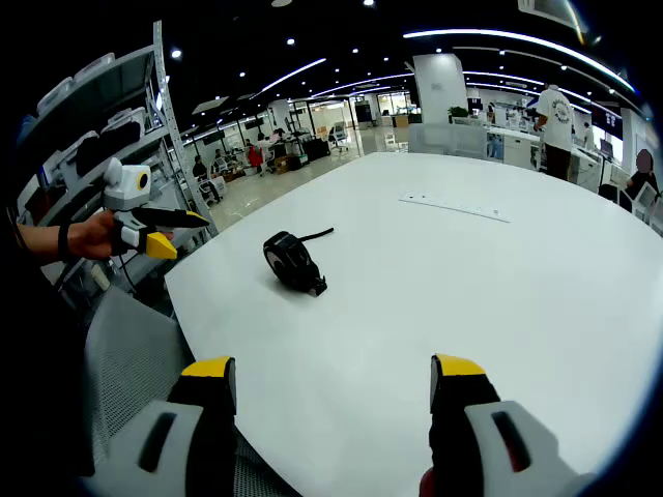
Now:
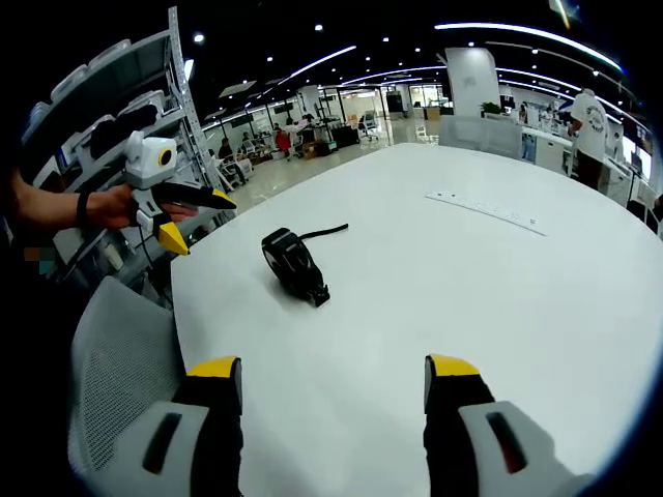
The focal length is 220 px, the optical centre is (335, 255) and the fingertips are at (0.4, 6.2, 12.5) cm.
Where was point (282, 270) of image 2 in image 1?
[284, 267]
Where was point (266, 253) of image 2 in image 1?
[269, 253]
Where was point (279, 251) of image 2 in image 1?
[282, 250]
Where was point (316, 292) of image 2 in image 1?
[315, 283]
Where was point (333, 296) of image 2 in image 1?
[329, 286]
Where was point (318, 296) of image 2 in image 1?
[318, 286]
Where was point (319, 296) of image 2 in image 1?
[318, 286]
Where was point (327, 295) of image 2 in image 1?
[325, 285]
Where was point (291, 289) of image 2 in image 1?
[293, 283]
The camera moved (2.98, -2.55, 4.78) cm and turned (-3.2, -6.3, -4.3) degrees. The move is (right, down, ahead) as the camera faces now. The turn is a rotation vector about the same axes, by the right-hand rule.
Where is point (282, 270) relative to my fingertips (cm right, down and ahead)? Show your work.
Match in image 1: (284, 267)
Lens distortion: small
Without the rotation = (284, 267) rotated by (3.2, 6.3, 4.3) degrees = (309, 252)
Parallax in x = 309 - 282 = 27 px
Pixels from centre = 309 - 335 = -26 px
Depth = (focal length * move right - pixels from centre * move ahead) / parallax = (220 * 2.98 - (-26) * 4.78) / 27 = (655.6 - (-124.28)) / 27 = 779.88 / 27 = 28.9 cm
Right of the camera: about -7.2 cm
Down from the camera: about 2.1 cm
Offset = (right, down, depth) - fingertips = (-7.2, 2.1, 28.9) - (0.4, 6.2, 12.5) = (-7.6, -4.1, 16.4) cm
Between the fingers? no
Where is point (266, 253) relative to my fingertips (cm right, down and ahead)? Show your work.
Match in image 1: (269, 253)
Lens distortion: small
Without the rotation = (269, 253) rotated by (3.2, 6.3, 4.3) degrees = (295, 237)
Parallax in x = 295 - 266 = 29 px
Pixels from centre = 295 - 335 = -40 px
Depth = (focal length * move right - pixels from centre * move ahead) / parallax = (220 * 2.98 - (-40) * 4.78) / 29 = (655.6 - (-191.2)) / 29 = 846.8 / 29 = 29.2 cm
Right of the camera: about -9.5 cm
Down from the camera: about -0.3 cm
Offset = (right, down, depth) - fingertips = (-9.5, -0.3, 29.2) - (0.4, 6.2, 12.5) = (-9.9, -6.5, 16.7) cm
Between the fingers? no
